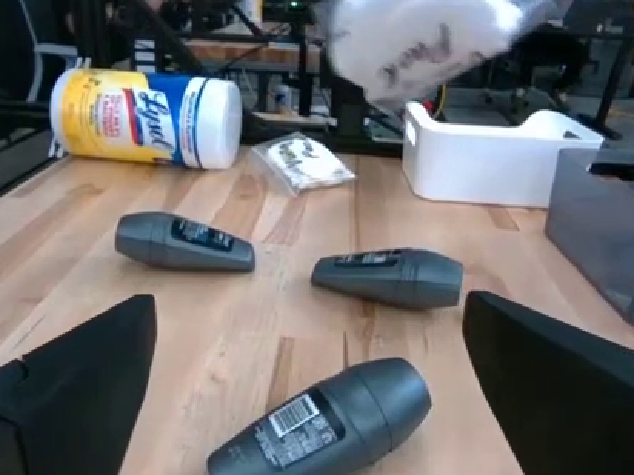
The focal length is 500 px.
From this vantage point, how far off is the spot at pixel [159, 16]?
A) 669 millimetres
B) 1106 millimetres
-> A) 669 millimetres
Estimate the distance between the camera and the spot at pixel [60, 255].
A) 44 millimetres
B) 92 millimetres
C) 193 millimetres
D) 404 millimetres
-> D) 404 millimetres
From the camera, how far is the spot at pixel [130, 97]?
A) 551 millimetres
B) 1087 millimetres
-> A) 551 millimetres
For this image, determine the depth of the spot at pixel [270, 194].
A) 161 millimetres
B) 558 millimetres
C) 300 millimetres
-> B) 558 millimetres
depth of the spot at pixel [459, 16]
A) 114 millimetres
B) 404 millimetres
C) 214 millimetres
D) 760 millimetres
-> C) 214 millimetres
